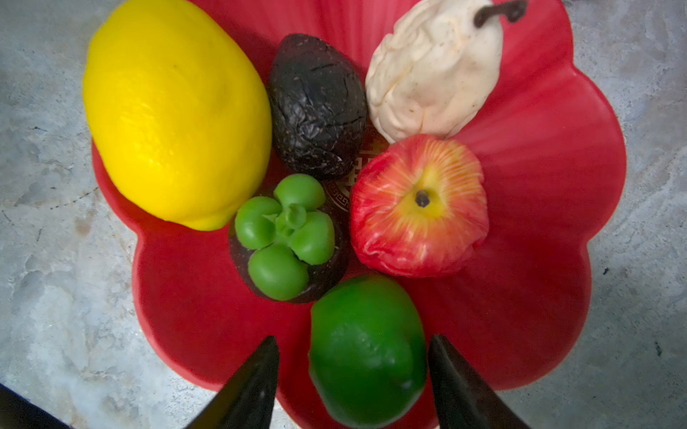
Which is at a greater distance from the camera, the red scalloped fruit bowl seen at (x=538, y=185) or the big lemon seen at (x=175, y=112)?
The red scalloped fruit bowl.

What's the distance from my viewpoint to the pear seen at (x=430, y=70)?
97 millimetres.

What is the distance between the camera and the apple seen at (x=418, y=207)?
99 millimetres.

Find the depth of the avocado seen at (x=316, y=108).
112 millimetres.

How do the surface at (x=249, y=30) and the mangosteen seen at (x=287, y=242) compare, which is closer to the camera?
The mangosteen seen at (x=287, y=242).

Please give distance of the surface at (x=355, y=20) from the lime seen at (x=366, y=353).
179 millimetres.

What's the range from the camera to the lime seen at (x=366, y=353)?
83 millimetres.

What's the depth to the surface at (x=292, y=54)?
120 millimetres.

